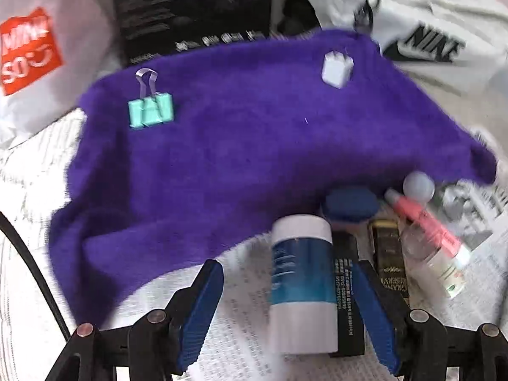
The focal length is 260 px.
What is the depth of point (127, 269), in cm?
13.1
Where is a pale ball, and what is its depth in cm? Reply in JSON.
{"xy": [418, 186], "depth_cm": 18.0}
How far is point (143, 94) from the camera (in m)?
0.20
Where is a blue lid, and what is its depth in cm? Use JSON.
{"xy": [349, 203], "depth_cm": 15.1}
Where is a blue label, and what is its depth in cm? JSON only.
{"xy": [303, 286], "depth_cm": 12.3}
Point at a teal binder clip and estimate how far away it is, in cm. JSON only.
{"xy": [151, 111], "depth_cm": 20.7}
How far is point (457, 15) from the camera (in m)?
0.24
